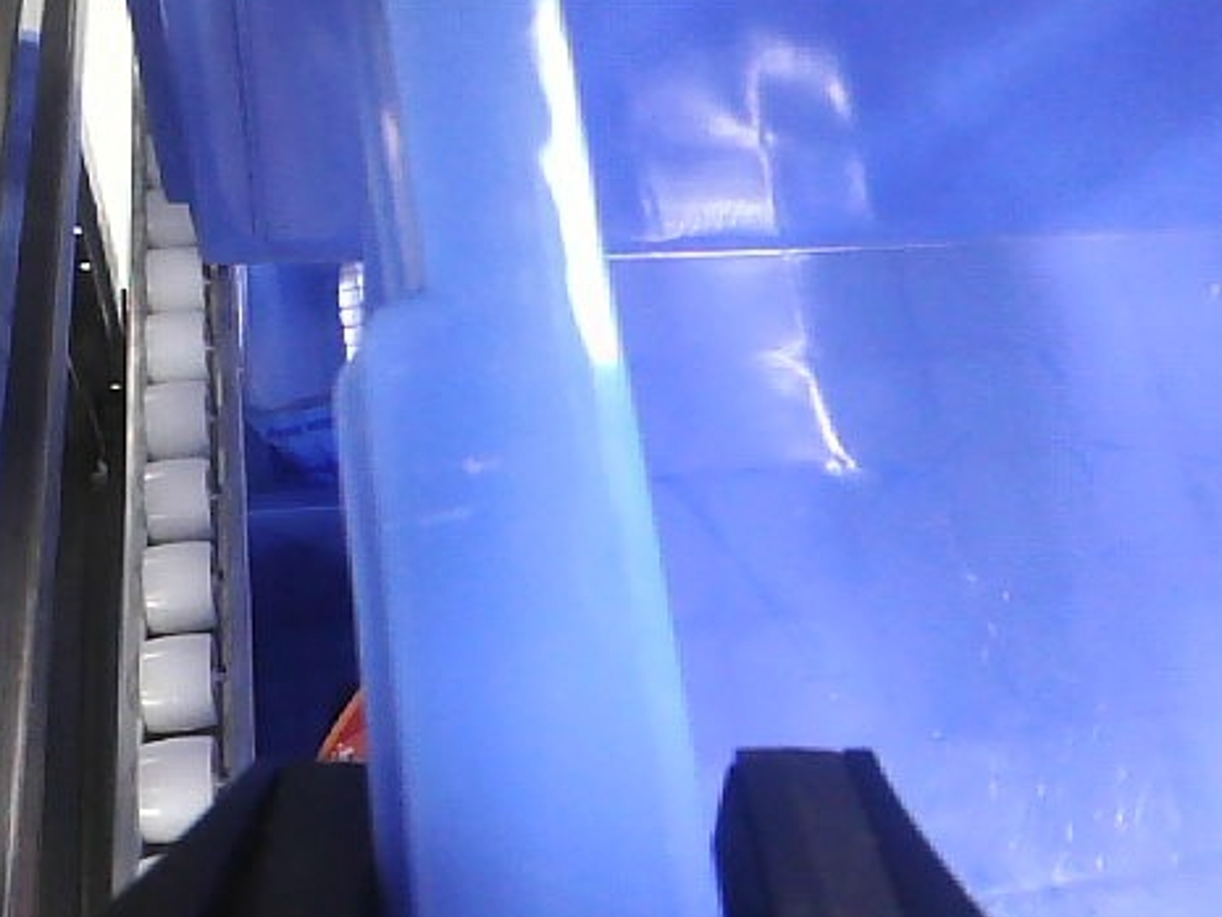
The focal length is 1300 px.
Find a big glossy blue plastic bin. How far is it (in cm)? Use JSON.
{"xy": [1041, 676], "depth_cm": 29.1}
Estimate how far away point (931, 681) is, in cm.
28.7
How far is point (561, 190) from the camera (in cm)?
11.2
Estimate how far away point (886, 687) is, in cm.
28.5
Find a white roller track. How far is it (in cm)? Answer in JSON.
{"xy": [180, 595], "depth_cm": 44.0}
